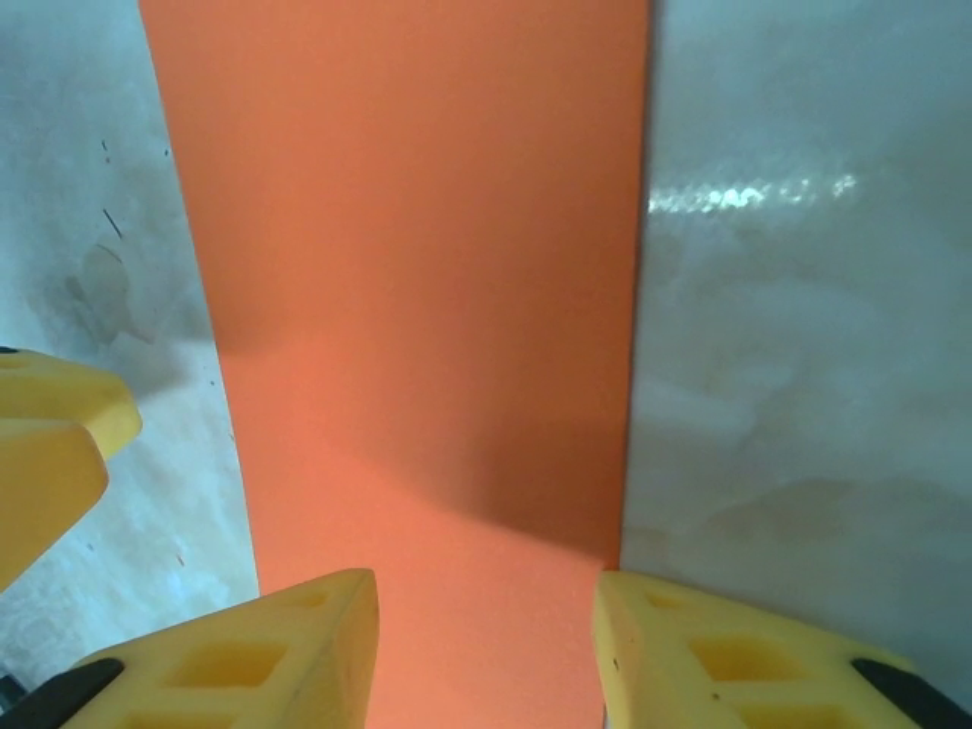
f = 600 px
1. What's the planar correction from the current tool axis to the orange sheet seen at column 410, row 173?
1.2 cm left and 6.0 cm up
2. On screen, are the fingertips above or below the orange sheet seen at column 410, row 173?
below
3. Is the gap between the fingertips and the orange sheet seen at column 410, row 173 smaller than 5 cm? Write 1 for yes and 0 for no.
0
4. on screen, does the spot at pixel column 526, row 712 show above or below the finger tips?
below
